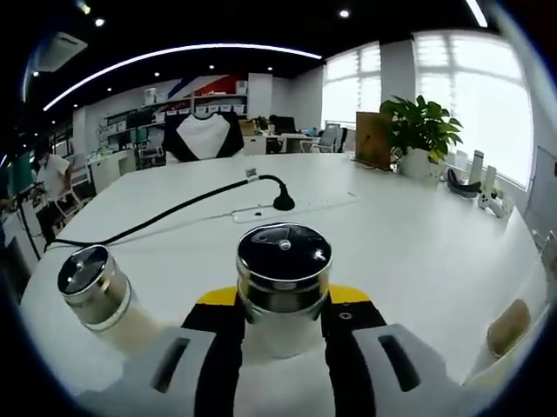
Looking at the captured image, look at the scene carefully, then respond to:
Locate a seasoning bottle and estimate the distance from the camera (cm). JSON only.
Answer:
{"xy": [283, 286], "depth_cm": 6.4}

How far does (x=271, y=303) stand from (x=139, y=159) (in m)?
4.09

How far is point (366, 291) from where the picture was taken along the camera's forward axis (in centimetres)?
15.1

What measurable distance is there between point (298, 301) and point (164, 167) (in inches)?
32.72

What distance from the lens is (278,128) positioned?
2891 mm

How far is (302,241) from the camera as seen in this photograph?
8.1cm

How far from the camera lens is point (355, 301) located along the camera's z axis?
0.08 m

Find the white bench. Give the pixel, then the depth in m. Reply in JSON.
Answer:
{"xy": [418, 243], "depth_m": 0.218}

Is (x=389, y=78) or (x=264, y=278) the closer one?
(x=264, y=278)

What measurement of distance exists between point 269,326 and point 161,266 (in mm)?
162

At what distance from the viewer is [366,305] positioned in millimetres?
77

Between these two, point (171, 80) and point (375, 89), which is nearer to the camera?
point (375, 89)

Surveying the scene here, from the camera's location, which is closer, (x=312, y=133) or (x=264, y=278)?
(x=264, y=278)

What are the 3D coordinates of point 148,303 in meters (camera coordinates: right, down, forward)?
(-0.128, 0.091, 0.117)

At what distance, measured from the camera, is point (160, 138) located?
12.040 feet

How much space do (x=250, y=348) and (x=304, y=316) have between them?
0.219ft

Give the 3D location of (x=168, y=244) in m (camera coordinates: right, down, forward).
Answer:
(-0.154, 0.050, 0.204)

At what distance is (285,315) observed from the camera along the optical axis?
0.232ft

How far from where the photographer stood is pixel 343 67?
2735 mm
